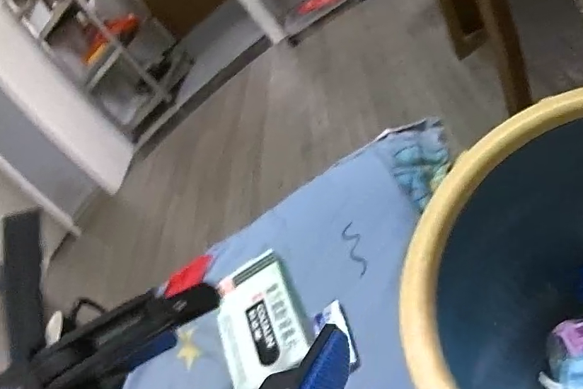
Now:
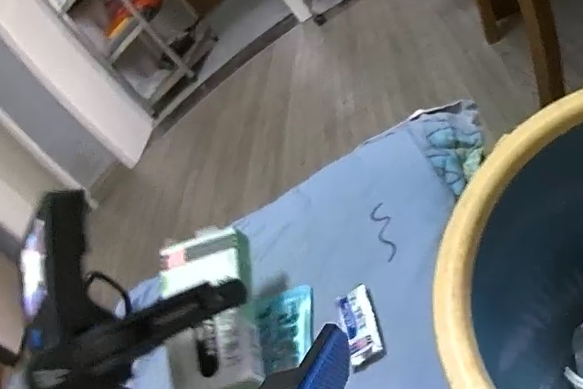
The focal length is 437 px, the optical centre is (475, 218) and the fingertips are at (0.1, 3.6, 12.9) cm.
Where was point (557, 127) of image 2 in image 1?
[515, 140]
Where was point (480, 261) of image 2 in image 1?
[443, 273]
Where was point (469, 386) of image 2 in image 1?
out of view
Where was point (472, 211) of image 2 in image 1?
[434, 225]
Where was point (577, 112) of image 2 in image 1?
[534, 125]
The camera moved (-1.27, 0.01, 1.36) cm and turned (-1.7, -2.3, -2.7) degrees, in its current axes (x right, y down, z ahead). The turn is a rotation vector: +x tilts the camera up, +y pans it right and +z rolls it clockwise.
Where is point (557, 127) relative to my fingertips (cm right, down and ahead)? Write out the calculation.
Match in image 1: (515, 140)
Lens distortion: too large to triangulate
Depth by eye ≈ 27.7 cm
Right of the camera ≈ 5.4 cm
Down from the camera ≈ -5.9 cm
From the fingertips = (right, down, depth) − fingertips = (5.4, -5.9, 27.7) − (0.1, 3.6, 12.9) = (5.3, -9.5, 14.8) cm
If I closed now, would that point be between the fingertips? no
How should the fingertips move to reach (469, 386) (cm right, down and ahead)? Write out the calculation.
Match in image 1: out of view, so can't triangulate
Depth by eye ≈ 20.1 cm
Right of the camera ≈ -0.3 cm
Down from the camera ≈ 8.2 cm
From the fingertips = (right, down, depth) − fingertips = (-0.3, 8.2, 20.1) − (0.1, 3.6, 12.9) = (-0.4, 4.6, 7.2) cm
If I closed now, would that point be between the fingertips? no
